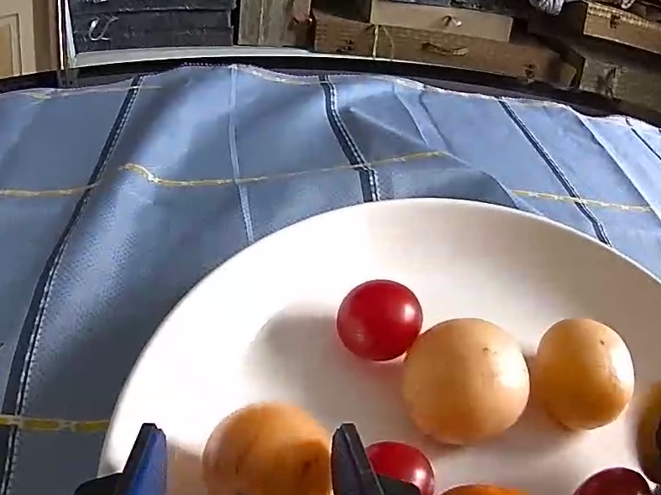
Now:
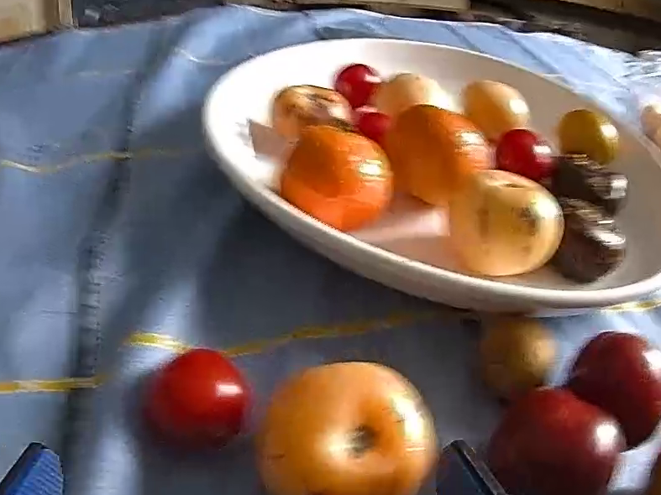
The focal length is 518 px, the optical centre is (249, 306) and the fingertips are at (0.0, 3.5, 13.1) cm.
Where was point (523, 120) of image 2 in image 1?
[625, 394]
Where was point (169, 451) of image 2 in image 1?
out of view
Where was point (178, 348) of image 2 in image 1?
out of view
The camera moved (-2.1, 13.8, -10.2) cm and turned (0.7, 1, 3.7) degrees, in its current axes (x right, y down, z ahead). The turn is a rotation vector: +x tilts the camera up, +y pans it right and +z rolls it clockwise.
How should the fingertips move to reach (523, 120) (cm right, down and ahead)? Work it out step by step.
Match in image 1: (625, 394)
Lens distortion: too large to triangulate
Depth ≈ 26.3 cm
Right of the camera ≈ 16.3 cm
Down from the camera ≈ -11.1 cm
From the fingertips = (right, down, depth) − fingertips = (16.3, -11.1, 26.3) − (0.0, 3.5, 13.1) = (16.3, -14.6, 13.2) cm
If I closed now, would that point be between the fingertips? no
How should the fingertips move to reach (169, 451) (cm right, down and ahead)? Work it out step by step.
Match in image 1: out of view, so can't triangulate
Depth ≈ 15.2 cm
Right of the camera ≈ -2.5 cm
Down from the camera ≈ 4.4 cm
From the fingertips = (right, down, depth) − fingertips = (-2.5, 4.4, 15.2) − (0.0, 3.5, 13.1) = (-2.5, 0.9, 2.1) cm
If I closed now, would that point be between the fingertips? no
